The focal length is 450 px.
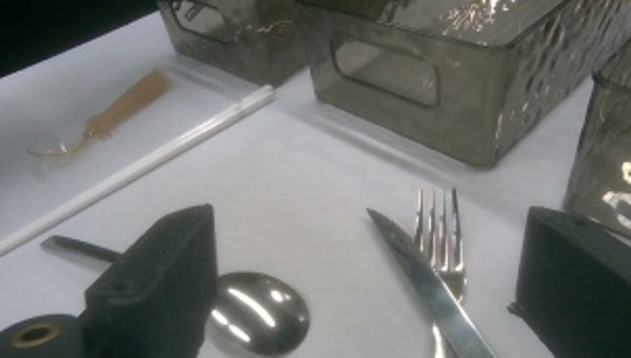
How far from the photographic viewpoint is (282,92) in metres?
0.366

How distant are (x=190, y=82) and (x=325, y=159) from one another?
0.582 feet

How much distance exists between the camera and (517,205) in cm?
23.9

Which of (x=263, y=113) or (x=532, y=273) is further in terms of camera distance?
(x=263, y=113)

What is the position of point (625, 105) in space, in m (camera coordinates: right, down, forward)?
(0.122, -0.029, 0.176)

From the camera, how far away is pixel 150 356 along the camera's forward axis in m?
0.064

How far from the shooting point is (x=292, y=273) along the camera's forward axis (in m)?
0.229

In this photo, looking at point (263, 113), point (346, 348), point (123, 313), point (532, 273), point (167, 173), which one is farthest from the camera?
point (263, 113)

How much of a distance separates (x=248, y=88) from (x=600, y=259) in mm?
335

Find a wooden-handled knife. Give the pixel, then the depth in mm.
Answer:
(442, 313), 191 mm

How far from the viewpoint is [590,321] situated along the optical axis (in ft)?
0.254

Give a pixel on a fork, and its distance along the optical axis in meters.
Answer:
(438, 244), 0.223 meters

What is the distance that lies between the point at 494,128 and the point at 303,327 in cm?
14.5

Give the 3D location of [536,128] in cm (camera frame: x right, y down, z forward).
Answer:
(13.9, -3.2, 28.2)

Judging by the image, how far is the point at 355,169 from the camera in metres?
0.282

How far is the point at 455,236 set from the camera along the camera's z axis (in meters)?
0.223

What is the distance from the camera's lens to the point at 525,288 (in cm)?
9.7

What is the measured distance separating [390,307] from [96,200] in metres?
0.211

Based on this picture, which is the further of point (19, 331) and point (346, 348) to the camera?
point (346, 348)
